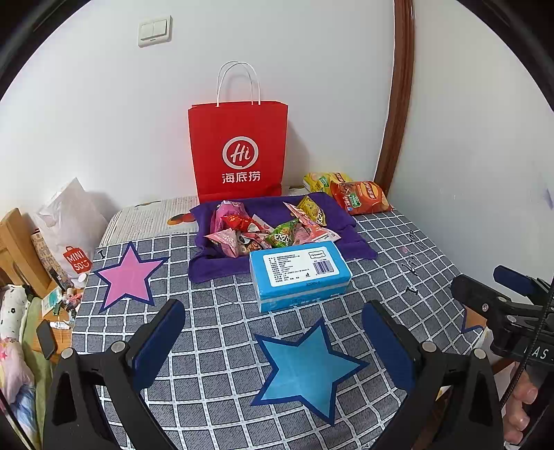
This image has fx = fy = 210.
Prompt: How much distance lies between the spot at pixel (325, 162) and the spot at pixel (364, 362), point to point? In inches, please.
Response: 24.6 in.

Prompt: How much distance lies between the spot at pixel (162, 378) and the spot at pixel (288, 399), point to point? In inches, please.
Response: 6.9 in.

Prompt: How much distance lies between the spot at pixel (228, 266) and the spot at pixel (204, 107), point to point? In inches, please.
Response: 13.3 in.

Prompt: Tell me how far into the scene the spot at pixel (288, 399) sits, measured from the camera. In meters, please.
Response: 0.221 m.

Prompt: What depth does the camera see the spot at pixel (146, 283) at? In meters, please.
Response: 0.350 m.

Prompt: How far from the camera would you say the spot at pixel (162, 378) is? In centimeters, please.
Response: 22.2 cm.

